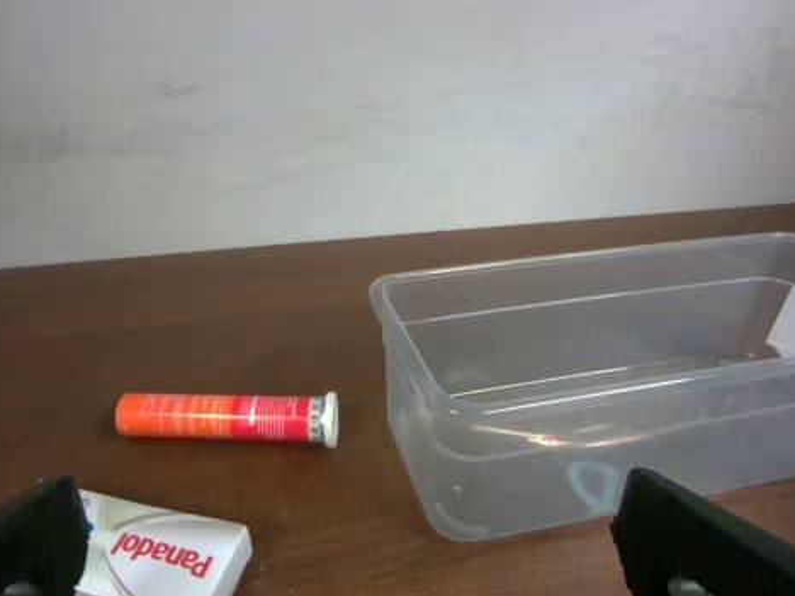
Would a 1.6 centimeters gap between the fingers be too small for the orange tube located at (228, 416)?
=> yes
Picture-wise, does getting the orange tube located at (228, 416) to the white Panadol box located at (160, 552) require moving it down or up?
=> down
